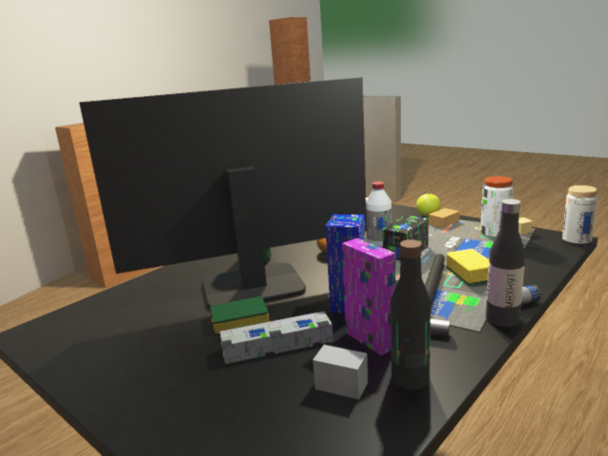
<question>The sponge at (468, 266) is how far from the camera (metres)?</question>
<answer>roughly 1.073 m</answer>
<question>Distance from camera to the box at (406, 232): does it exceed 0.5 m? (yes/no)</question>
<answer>yes</answer>
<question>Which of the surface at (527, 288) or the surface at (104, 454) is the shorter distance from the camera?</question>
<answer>the surface at (104, 454)</answer>
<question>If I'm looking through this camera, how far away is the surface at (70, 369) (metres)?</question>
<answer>roughly 0.883 m</answer>
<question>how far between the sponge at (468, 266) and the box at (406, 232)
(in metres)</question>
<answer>roughly 0.177 m</answer>
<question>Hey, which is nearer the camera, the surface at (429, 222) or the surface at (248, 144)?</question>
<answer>the surface at (248, 144)</answer>
